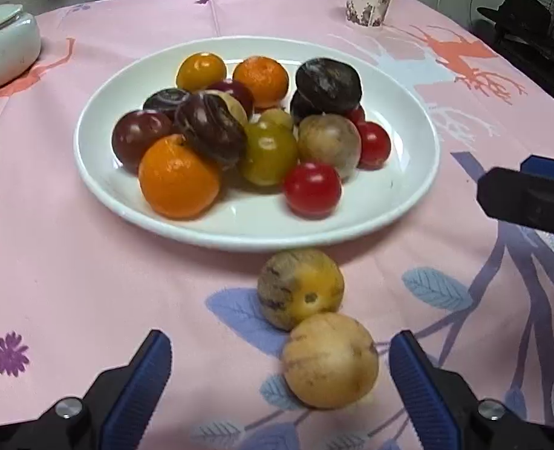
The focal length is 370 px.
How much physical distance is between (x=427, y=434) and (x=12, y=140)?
0.35 metres

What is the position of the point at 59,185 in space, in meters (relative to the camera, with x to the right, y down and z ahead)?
(-0.153, -0.029, 0.229)

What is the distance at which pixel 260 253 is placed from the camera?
20.7 centimetres

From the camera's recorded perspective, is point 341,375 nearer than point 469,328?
Yes

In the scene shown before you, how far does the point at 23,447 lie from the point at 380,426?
144mm

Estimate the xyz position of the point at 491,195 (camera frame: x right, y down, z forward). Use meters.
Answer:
(0.076, -0.011, 0.117)

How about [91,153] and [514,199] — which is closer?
[514,199]

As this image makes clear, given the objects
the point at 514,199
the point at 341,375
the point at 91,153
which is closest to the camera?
the point at 514,199

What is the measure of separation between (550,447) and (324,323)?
104 millimetres

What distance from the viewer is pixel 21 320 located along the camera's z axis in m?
0.16

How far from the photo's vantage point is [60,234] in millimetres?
202

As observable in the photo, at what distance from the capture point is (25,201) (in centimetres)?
21.6

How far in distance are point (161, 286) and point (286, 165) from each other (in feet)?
0.32

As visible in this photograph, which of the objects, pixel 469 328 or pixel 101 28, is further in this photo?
pixel 101 28

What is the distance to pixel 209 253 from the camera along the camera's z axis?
205 mm

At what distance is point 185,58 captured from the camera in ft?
1.02

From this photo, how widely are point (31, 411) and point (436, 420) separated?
6.78 inches

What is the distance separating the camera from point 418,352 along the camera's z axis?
10.1cm

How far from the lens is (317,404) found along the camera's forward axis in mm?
142

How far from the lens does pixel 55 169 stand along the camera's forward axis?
23.9 cm

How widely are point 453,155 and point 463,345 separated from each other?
0.17m

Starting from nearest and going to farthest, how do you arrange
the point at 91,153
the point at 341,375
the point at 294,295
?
the point at 341,375, the point at 294,295, the point at 91,153

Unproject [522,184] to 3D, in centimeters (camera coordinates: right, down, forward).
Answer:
(8.3, -1.5, 10.6)
